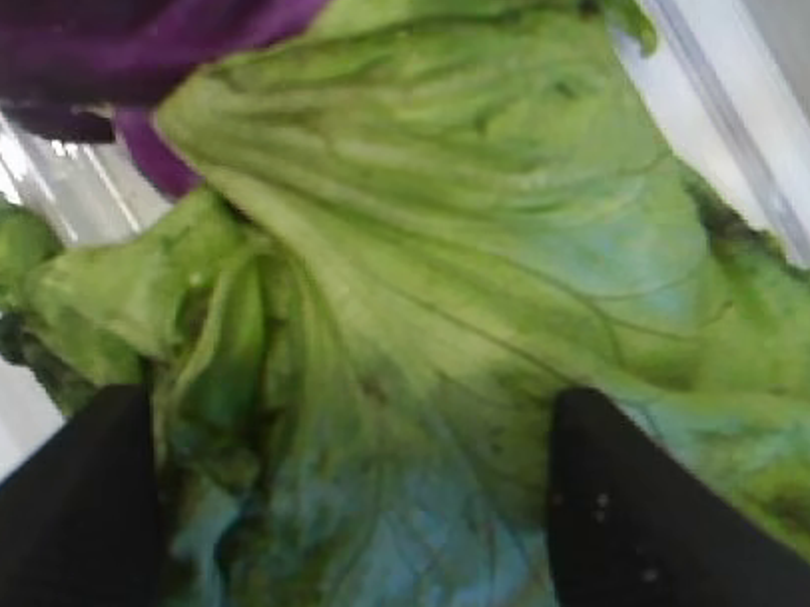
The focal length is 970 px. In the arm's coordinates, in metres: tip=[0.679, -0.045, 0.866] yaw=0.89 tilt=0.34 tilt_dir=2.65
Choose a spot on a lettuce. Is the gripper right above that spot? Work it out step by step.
Lettuce: at (469, 342)
Spot straight below the gripper: (353, 463)
Error right in the picture ≈ 0.013 m
Error up in the picture ≈ 0.016 m
Picture right, in the arm's axes = (cos(yaw), sin(yaw)) = (cos(0.89), sin(0.89)) = (0.629, 0.777)
Picture up, in the arm's axes = (-sin(yaw), cos(yaw)) = (-0.777, 0.629)
Move = error right · picture right + error up · picture up = 0.013 · (0.629, 0.777) + 0.016 · (-0.777, 0.629) = (-0.004, 0.020) m
Target = tip + move = (0.679, -0.045) + (-0.004, 0.020) = (0.675, -0.025) m
Length of the move = √((-0.004)² + 0.020²) = 0.02040 m
Lined up (within 0.02 m)? 0.02040 ≥ 0.02, so no
